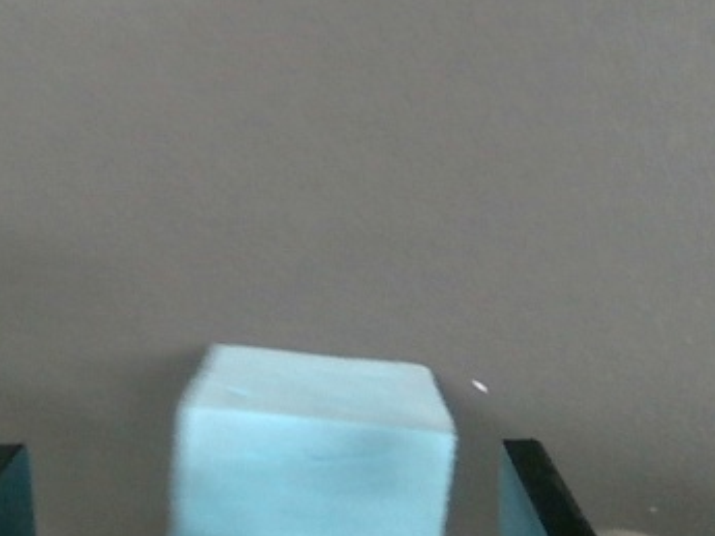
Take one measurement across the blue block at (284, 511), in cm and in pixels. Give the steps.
Real size ≈ 6.4 cm
Edges: (171, 500), (443, 528)
Apparent size = √((443 − 171)² + (528 − 500)²) = 273 px
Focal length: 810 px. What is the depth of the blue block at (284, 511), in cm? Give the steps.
Depth = focal length × real size ÷ apparent size = 810 × 6.4 ÷ 273 = 19.0 cm
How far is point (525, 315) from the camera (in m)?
0.23
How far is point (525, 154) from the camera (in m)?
0.23
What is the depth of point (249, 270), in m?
0.23
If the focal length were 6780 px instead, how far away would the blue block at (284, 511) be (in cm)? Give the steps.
Depth = focal length × real size ÷ apparent size = 6780 × 6.4 ÷ 273 = 158.9 cm
